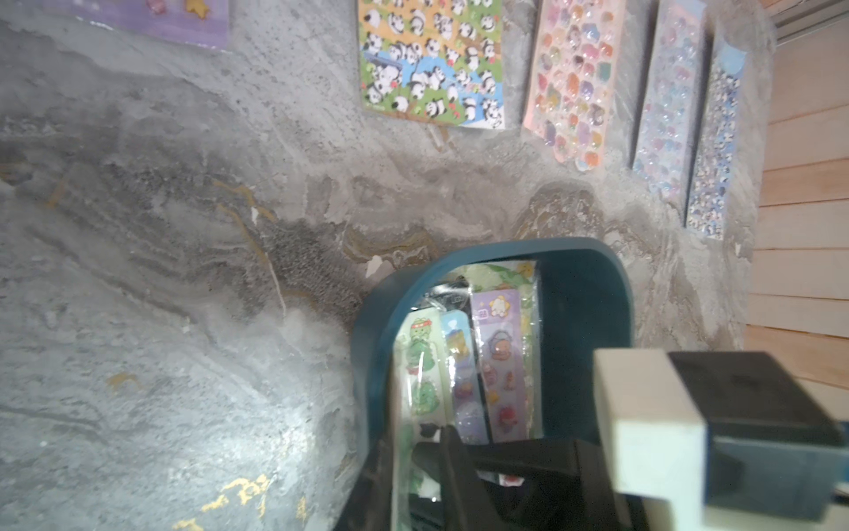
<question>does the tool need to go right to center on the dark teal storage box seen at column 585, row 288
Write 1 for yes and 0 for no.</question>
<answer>1</answer>
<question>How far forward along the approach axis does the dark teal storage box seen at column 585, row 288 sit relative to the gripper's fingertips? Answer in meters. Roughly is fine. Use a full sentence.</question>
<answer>In the gripper's forward direction, the gap from the tips to the dark teal storage box seen at column 585, row 288 measures 0.10 meters.</answer>
